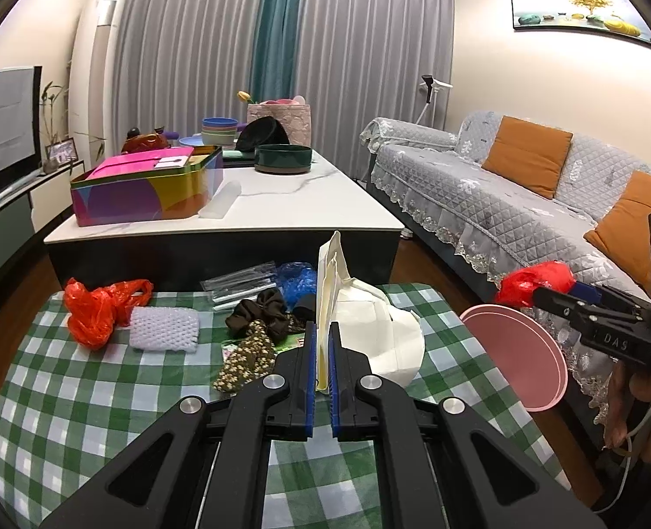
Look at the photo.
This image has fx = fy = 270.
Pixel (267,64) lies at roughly 59.8 in from the camera.
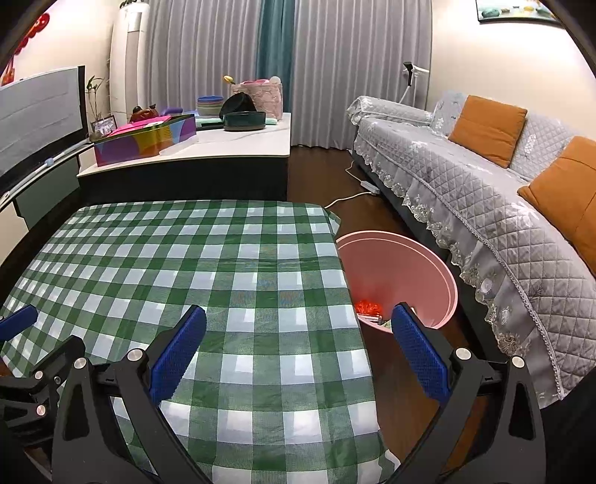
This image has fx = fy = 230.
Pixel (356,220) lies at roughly 40.7 in from the camera.
